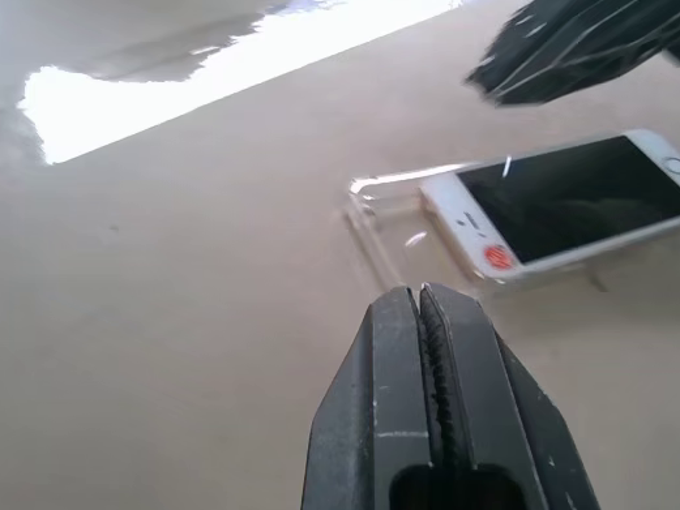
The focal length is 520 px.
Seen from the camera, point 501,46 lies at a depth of 16.1 cm.
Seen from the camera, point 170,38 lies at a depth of 26.2 cm.
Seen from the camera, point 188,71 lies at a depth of 24.6 cm.
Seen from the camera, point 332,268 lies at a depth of 17.7 cm.
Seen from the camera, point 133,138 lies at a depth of 21.1 cm.
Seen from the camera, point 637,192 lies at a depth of 19.9 cm.
